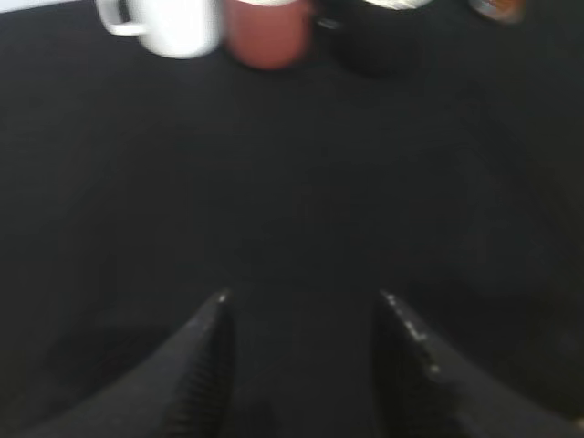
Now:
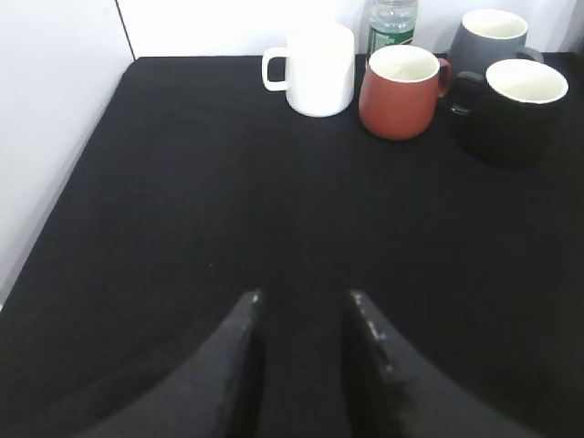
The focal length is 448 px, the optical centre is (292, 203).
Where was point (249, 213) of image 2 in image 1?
[129, 188]
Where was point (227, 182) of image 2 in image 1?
[94, 155]
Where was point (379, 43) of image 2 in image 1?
out of view
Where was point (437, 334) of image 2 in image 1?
[352, 269]
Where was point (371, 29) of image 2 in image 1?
out of view
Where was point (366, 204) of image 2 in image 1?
[257, 149]
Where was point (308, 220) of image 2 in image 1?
[198, 180]
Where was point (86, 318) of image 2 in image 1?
out of view
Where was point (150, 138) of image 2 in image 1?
out of view
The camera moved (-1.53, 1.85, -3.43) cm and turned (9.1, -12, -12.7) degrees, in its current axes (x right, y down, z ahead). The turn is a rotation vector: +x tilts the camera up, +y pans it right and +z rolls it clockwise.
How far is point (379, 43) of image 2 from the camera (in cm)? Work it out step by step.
In image 1: out of view, so can't triangulate
Depth by eye ~ 55.7 cm
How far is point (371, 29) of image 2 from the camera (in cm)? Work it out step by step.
In image 1: out of view, so can't triangulate
Depth by eye ~ 56.1 cm
